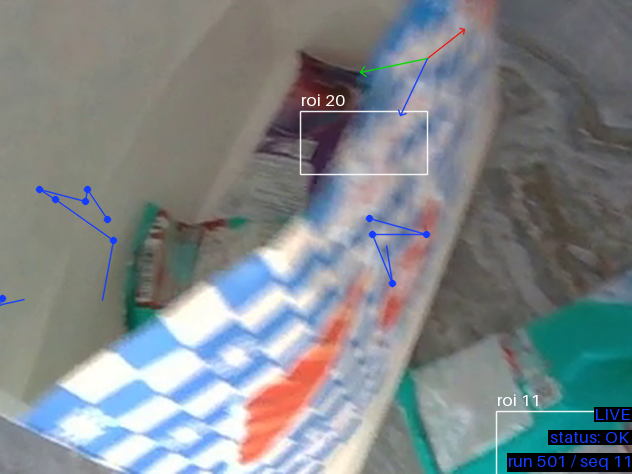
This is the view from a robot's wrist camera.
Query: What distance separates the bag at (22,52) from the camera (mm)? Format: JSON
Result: {"estimate_mm": 345}
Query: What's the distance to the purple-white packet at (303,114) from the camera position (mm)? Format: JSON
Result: {"estimate_mm": 469}
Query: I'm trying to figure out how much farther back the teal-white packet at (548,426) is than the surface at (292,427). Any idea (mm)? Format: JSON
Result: {"estimate_mm": 103}
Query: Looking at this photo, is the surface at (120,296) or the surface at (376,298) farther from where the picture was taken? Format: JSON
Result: {"estimate": "surface at (120,296)"}
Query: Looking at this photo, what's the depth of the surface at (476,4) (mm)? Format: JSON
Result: {"estimate_mm": 238}
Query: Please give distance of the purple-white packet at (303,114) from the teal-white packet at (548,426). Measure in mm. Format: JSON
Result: {"estimate_mm": 233}
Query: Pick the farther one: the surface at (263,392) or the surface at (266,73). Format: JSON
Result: {"estimate": "surface at (266,73)"}
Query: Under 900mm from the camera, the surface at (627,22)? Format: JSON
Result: {"estimate": true}
